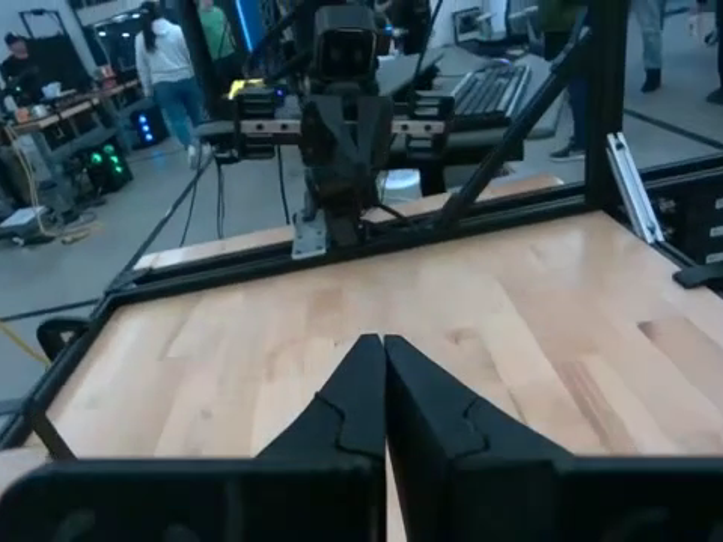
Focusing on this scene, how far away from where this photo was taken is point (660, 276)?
0.543 m

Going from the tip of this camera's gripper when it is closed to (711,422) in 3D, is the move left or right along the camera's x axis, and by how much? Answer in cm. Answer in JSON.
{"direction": "right", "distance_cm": 25.6}

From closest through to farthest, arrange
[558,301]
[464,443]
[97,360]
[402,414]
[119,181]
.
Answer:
1. [464,443]
2. [402,414]
3. [558,301]
4. [97,360]
5. [119,181]

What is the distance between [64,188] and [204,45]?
399.1cm

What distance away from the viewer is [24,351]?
238.6cm

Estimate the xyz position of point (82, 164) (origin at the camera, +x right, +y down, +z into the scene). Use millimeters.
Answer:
(-2712, -1031, 4582)

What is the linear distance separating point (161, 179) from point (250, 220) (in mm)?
2182

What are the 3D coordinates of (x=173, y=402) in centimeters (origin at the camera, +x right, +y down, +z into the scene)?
(-19.9, 14.0, 50.5)

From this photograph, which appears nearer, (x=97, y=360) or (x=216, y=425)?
(x=216, y=425)

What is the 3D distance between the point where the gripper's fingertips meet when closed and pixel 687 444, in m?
0.355

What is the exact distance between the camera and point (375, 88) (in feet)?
1.341

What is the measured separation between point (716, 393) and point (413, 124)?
32.5 cm

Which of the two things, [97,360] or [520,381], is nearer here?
[520,381]

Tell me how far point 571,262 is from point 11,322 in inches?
123.25

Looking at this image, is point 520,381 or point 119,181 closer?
point 520,381

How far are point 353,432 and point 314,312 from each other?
0.550 m

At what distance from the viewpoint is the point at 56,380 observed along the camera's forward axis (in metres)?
0.562

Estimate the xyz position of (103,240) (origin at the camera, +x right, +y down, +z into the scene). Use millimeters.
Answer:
(-2007, -240, 3677)

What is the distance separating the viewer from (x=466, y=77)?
1256mm

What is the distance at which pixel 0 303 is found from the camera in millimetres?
2975

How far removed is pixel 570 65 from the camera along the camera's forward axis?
62.3cm

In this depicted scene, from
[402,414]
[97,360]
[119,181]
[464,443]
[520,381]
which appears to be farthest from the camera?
[119,181]

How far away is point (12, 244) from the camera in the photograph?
4.004m

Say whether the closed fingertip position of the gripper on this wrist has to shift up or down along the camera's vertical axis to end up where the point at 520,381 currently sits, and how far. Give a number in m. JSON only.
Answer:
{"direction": "down", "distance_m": 0.079}

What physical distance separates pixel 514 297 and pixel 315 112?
315 mm

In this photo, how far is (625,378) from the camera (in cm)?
42.5

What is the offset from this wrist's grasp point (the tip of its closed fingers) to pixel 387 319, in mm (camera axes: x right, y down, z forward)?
(25, 37, 457)
